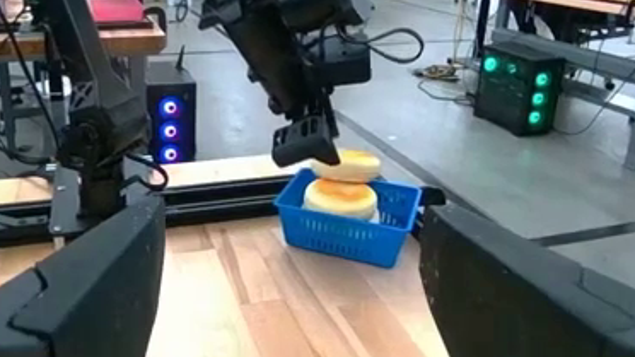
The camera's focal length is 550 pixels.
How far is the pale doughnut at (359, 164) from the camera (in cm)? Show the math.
Physical size ~ 7.8 cm
Opposite edges: (311, 165), (379, 165)
Apparent size = 379 - 311 = 68 px
Depth = focal length * physical size / apparent size = 550 * 7.8 / 68 = 63.1 cm
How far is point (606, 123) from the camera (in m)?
3.57
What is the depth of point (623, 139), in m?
3.32
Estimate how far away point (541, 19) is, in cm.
355.3
